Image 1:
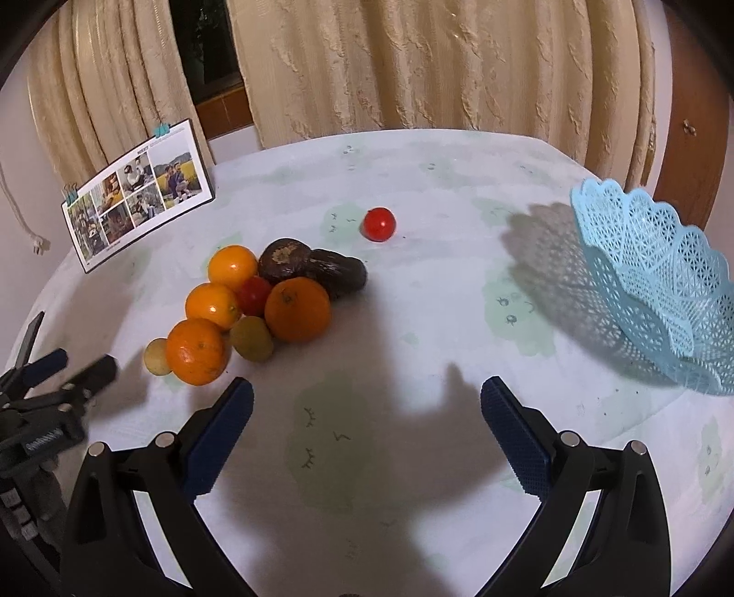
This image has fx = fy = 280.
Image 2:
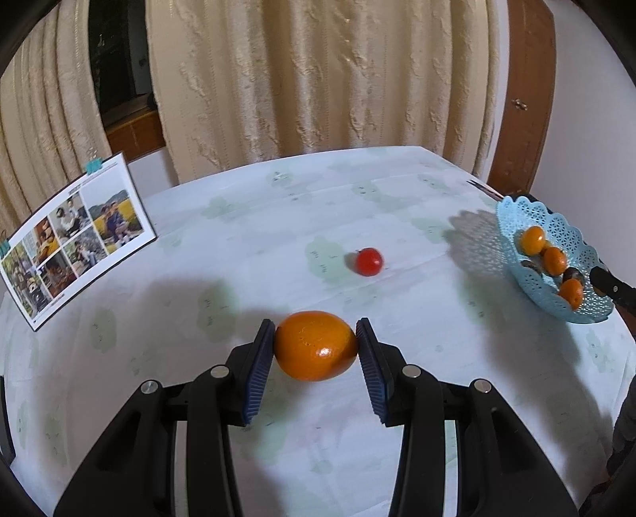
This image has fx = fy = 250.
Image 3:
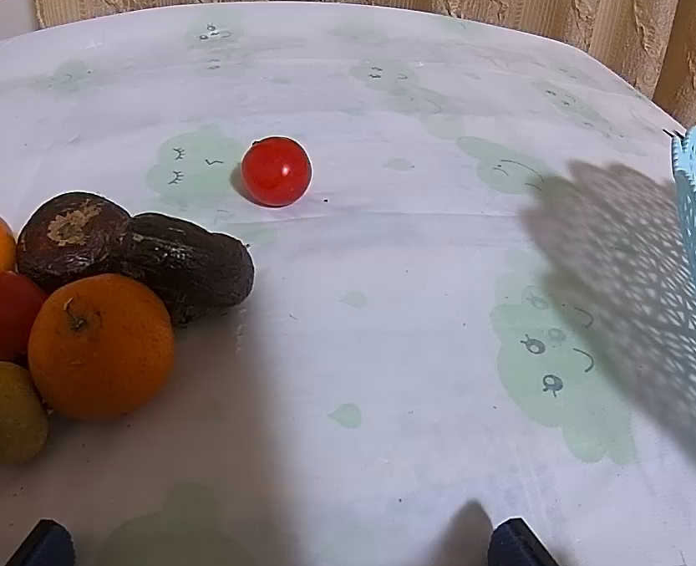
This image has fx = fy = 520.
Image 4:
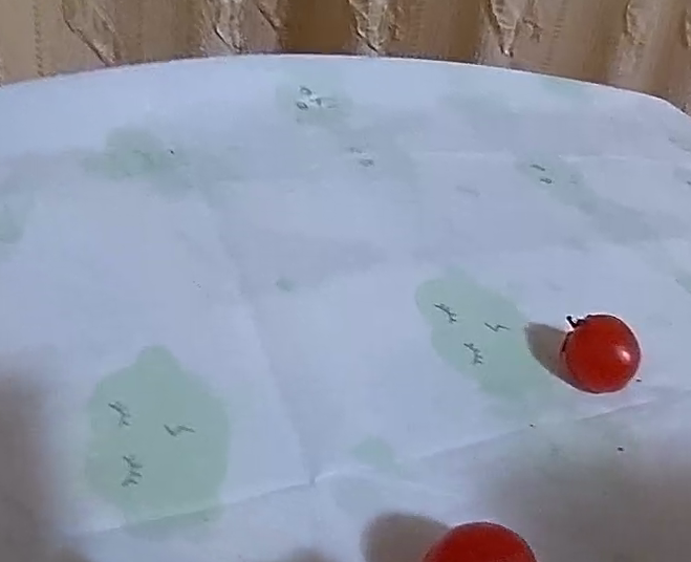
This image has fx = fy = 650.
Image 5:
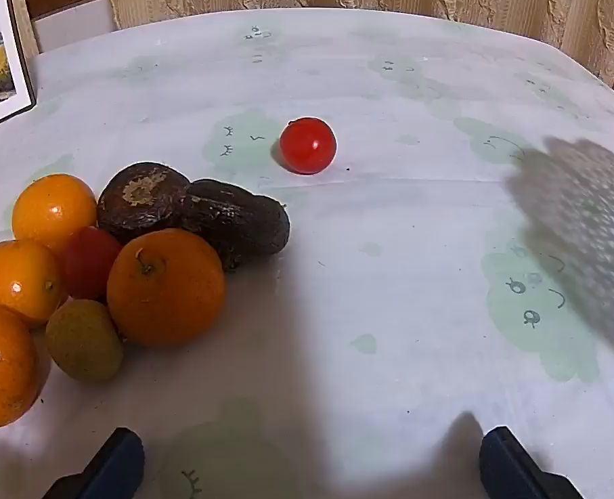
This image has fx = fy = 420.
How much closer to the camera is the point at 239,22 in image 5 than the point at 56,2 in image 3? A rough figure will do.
11 cm
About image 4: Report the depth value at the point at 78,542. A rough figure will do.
15 cm
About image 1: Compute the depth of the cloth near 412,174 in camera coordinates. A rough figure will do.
31 cm
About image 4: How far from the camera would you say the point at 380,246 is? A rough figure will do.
27 cm
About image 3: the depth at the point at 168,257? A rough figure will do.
13 cm
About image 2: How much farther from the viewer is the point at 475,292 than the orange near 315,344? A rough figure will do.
11 cm
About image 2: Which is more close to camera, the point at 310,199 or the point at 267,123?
the point at 310,199
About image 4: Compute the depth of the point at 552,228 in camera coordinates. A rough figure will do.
31 cm
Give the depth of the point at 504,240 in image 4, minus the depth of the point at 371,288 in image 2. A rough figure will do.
6 cm
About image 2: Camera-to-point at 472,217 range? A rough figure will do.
31 cm
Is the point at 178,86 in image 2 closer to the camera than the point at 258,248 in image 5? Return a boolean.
false
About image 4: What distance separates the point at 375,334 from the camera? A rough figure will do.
23 cm
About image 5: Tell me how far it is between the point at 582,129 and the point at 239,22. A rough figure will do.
33 cm
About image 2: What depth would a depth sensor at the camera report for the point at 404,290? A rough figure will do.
22 cm
